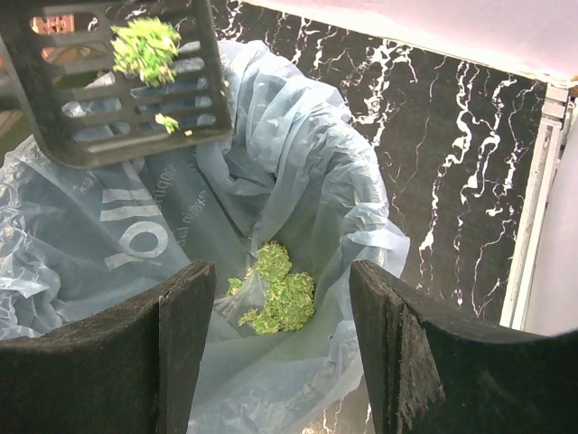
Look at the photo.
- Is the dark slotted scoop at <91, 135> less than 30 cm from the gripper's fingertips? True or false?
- True
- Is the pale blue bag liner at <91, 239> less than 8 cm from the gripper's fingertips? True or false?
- False
